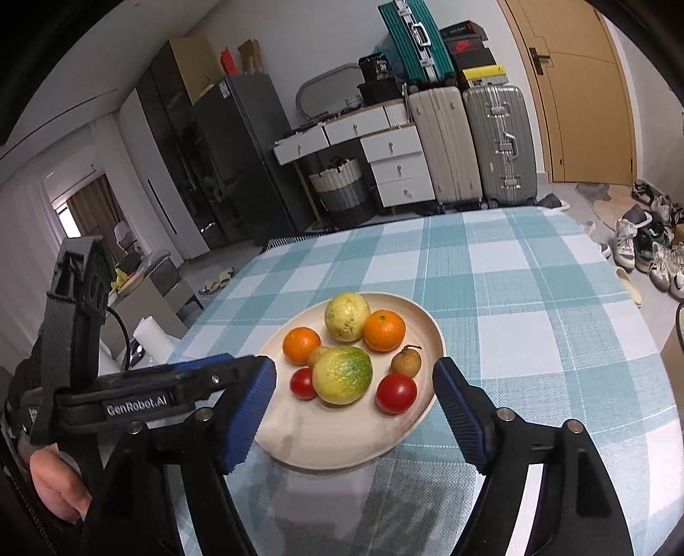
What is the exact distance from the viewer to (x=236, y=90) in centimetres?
134.4

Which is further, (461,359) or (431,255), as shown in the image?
(431,255)

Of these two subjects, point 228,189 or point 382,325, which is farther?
point 228,189

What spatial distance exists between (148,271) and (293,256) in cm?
134.2

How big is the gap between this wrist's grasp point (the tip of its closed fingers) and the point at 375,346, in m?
0.124

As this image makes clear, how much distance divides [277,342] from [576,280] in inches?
14.84

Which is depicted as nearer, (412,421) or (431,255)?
(412,421)

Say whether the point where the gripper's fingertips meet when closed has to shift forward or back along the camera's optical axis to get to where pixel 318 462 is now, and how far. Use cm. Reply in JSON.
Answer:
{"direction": "forward", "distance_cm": 4.5}

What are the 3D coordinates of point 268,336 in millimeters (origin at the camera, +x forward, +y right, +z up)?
(361, -124, -58)

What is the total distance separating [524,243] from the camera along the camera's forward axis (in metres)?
0.323

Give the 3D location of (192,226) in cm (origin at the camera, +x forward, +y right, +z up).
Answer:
(254.6, -188.2, 80.0)

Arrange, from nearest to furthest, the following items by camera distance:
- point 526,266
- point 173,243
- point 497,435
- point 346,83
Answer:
point 497,435 → point 526,266 → point 346,83 → point 173,243

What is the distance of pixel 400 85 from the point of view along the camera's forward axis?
1.184 meters

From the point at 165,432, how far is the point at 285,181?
6.797 ft

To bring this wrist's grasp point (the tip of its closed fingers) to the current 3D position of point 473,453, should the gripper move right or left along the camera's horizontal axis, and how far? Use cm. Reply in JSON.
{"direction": "right", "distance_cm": 3.9}

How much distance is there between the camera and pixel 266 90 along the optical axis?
1570 millimetres

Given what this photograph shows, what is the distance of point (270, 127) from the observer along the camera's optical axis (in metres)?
1.672

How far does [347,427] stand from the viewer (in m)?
0.208

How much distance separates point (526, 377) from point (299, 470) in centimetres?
21.2

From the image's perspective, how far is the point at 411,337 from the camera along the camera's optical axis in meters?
0.259

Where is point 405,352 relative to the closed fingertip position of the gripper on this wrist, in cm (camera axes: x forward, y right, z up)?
(9.4, 4.3, -1.2)

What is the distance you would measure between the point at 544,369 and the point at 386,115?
1.594 metres

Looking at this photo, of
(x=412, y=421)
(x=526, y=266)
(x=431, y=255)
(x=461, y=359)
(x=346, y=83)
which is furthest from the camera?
(x=346, y=83)

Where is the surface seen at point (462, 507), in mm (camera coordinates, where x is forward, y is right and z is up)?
(126, 74, -146)

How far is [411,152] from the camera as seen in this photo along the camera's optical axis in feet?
4.714

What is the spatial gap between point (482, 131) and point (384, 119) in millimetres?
582

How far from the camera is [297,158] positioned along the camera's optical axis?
1.636 metres
